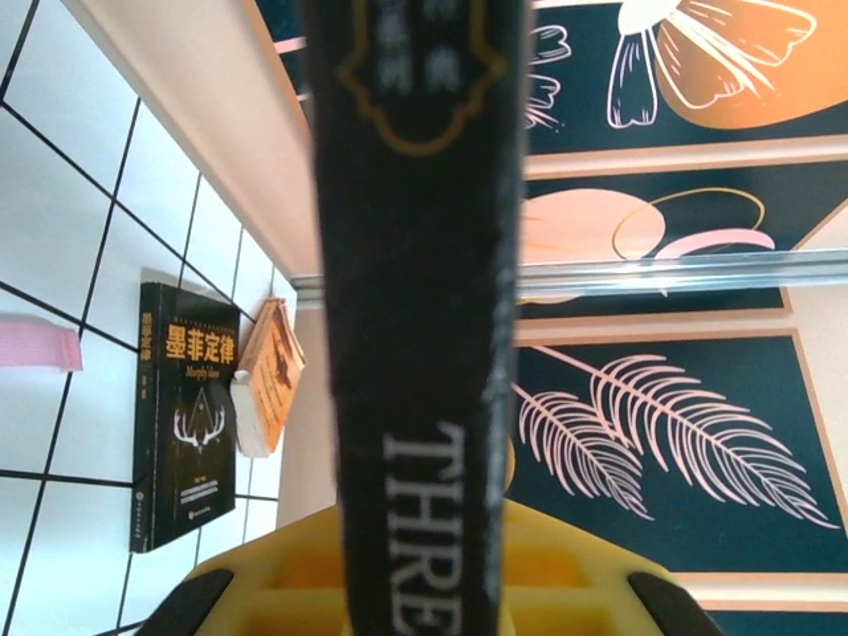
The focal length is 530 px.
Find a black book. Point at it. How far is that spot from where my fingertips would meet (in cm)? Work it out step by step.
Where the fingertips would meet: at (429, 511), depth ≈ 9.4 cm
Black book: at (186, 411), depth ≈ 45.2 cm
Forward = object depth - fingertip depth = 45.2 - 9.4 = 35.8 cm
Right of the fingertips ≈ -20.5 cm
Down from the fingertips ≈ 4.4 cm
Distance = √(forward² + right² + down²) = √(35.8² + (-20.5)² + 4.4²) = 41.5 cm
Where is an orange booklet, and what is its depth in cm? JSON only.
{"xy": [272, 371], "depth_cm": 60.9}
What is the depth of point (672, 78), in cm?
45.8
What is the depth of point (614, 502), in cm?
69.8
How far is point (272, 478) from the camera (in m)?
0.667
